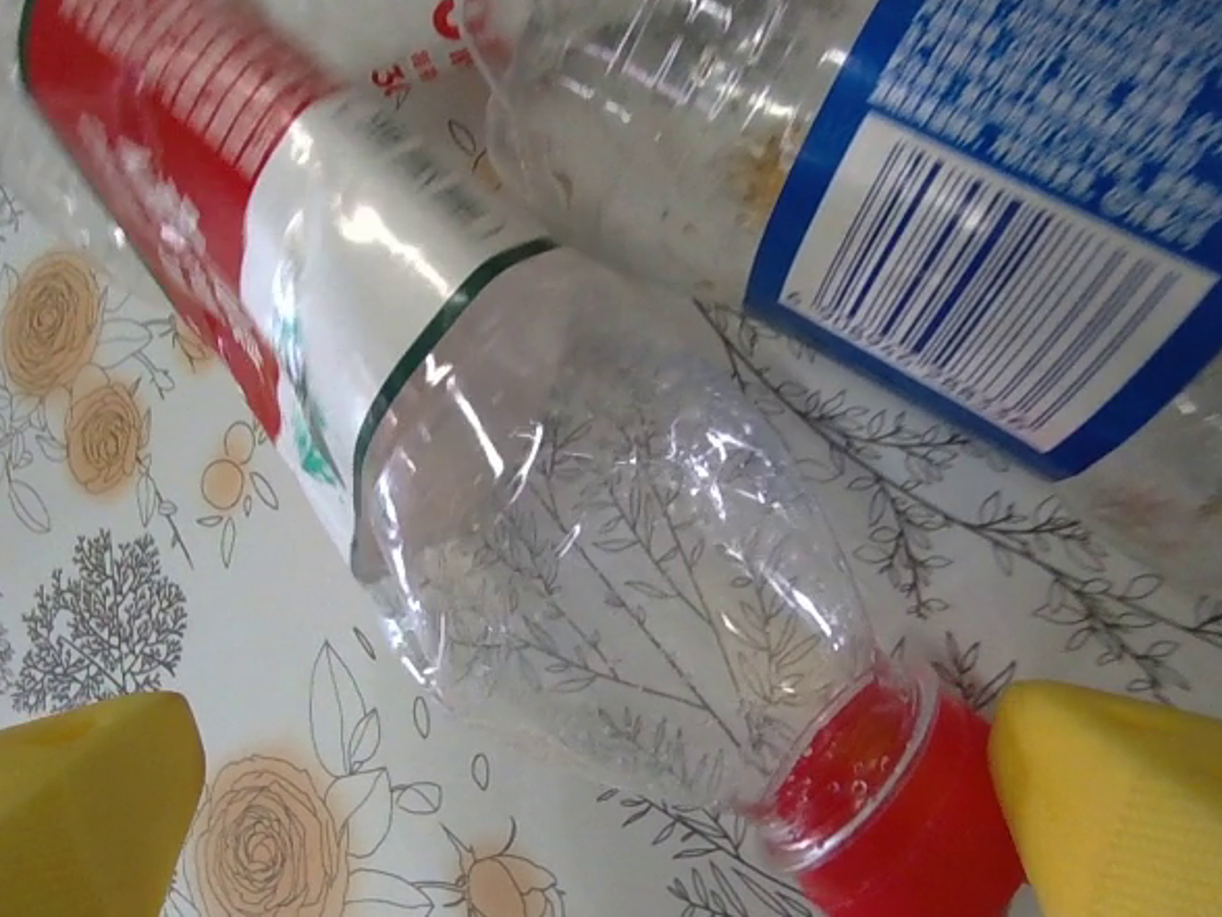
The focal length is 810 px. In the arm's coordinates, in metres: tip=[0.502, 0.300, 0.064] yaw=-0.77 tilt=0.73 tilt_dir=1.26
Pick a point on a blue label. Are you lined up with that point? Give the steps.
Blue label: at (1006, 229)
Where the gripper would land if lowered vertically: (693, 681)
Error right in the image ≈ 0.047 m
Error up in the image ≈ 0.047 m
Image right, in the arm's axes = (cos(yaw), sin(yaw)) = (cos(-0.77), sin(-0.77)) = (0.718, -0.696)
Image up, in the arm's axes = (-sin(yaw), cos(yaw)) = (0.696, 0.718)
Move = error right × image right + error up × image up = 0.047 × (0.718, -0.696) + 0.047 × (0.696, 0.718) = (0.066, 0.001) m
Target = tip + move = (0.502, 0.300) + (0.066, 0.001) = (0.568, 0.301) m
Distance to move = √(0.066² + 0.001²) = 0.066 m
Lined up (within 0.02 m)? 0.066 ≥ 0.02, so no
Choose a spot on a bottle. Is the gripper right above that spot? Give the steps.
Bottle: at (938, 142)
Where the gripper would land if lowered vertically: (693, 681)
Error right in the image ≈ 0.042 m
Error up in the image ≈ 0.055 m
Image right, in the arm's axes = (cos(yaw), sin(yaw)) = (cos(-0.77), sin(-0.77)) = (0.718, -0.696)
Image up, in the arm's axes = (-sin(yaw), cos(yaw)) = (0.696, 0.718)
Move = error right × image right + error up × image up = 0.042 × (0.718, -0.696) + 0.055 × (0.696, 0.718) = (0.068, 0.010) m
Target = tip + move = (0.502, 0.300) + (0.068, 0.010) = (0.570, 0.310) m
Distance to move = √(0.068² + 0.010²) = 0.069 m
Lined up (within 0.02 m)? 0.069 ≥ 0.02, so no
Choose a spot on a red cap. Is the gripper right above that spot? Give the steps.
Red cap: at (934, 853)
Where the gripper would land if lowered vertically: (693, 681)
Error right in the image ≈ 0.036 m
Error up in the image ≈ -0.015 m
Image right, in the arm's axes = (cos(yaw), sin(yaw)) = (cos(-0.77), sin(-0.77)) = (0.718, -0.696)
Image up, in the arm's axes = (-sin(yaw), cos(yaw)) = (0.696, 0.718)
Move = error right × image right + error up × image up = 0.036 × (0.718, -0.696) + (-0.015) × (0.696, 0.718) = (0.015, -0.036) m
Target = tip + move = (0.502, 0.300) + (0.015, -0.036) = (0.517, 0.264) m
Distance to move = √(0.015² + (-0.036)²) = 0.039 m
Lined up (within 0.02 m)? 0.039 ≥ 0.02, so no
